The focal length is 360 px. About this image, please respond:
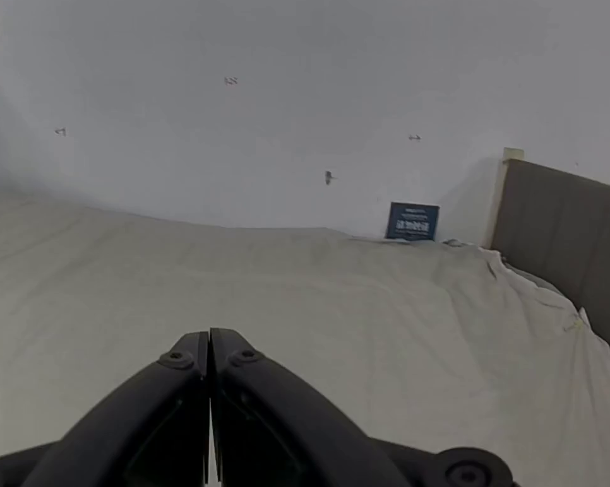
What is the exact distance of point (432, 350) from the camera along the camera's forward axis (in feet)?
1.966

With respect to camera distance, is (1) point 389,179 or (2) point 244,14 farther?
(1) point 389,179

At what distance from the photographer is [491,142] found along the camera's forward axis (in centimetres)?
114.4

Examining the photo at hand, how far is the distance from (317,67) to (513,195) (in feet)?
2.420

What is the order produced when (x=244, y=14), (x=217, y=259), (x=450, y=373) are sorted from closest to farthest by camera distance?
(x=450, y=373) < (x=217, y=259) < (x=244, y=14)

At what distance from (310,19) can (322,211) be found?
0.624 meters

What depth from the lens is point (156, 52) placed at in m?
0.985

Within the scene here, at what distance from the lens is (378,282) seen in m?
0.843

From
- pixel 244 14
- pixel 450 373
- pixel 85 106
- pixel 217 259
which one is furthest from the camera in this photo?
pixel 85 106

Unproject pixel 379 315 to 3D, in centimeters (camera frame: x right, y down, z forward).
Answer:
(14.7, 14.2, 69.7)

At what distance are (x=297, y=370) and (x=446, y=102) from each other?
980mm

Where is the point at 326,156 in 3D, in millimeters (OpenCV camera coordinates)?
(73, -274, 1136)

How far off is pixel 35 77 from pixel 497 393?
1626 mm

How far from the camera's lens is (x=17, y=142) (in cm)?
105.7

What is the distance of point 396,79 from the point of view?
1061 millimetres

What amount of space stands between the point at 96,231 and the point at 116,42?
0.666 metres

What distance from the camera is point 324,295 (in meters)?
0.758

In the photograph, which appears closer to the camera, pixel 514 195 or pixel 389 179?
pixel 514 195

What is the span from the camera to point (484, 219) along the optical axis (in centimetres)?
123.4

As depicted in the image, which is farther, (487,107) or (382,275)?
(487,107)

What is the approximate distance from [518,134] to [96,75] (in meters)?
1.525

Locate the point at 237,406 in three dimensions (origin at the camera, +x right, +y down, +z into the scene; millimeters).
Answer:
(-14, 41, 83)

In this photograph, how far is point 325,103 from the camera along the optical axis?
1078 mm
